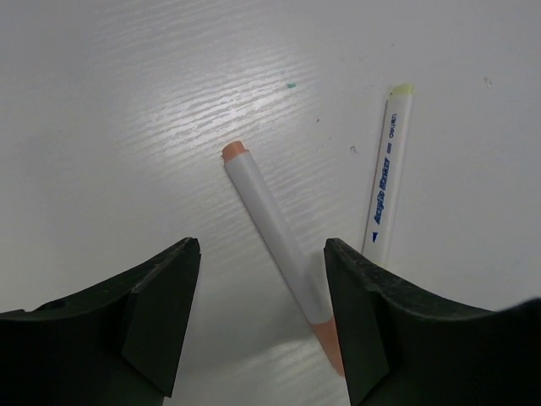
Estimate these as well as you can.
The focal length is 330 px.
How far does the orange-capped pen located at <272, 233> lie from the point of view of this shot?
(A) 157 mm
(B) 527 mm
(C) 352 mm
(D) 235 mm

A

What's the distance to point <377, 252> from the camera position?
(A) 239 mm
(B) 161 mm

B

which of point <446, 13> and the table located at <128, 101> does the camera see from farther away
(A) point <446, 13>
(B) the table located at <128, 101>

A

Check whether the distance from the camera to point <0, 173> exceeds 90 mm.
(A) Yes
(B) No

A

Give me the range from the camera to point <222, 64>.
(A) 157 mm
(B) 494 mm
(C) 279 mm
(D) 89 mm

A

Quick one: depth of point <487, 40>?
(A) 316 mm
(B) 185 mm

B

Let me know the depth of point <378, 244>.
(A) 161 mm
(B) 44 mm
(C) 84 mm

A

Point <430, 185> — depth?
(A) 174 mm
(B) 494 mm
(C) 294 mm
(D) 832 mm

A

